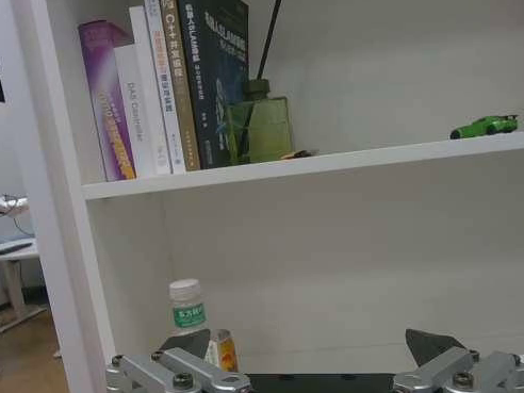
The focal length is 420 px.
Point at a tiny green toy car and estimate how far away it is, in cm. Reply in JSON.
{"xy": [490, 126], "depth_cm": 50.2}
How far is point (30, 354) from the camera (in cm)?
298.0
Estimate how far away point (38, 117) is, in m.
0.75
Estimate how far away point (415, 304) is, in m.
0.74
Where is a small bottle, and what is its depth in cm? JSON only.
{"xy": [190, 320], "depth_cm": 54.9}
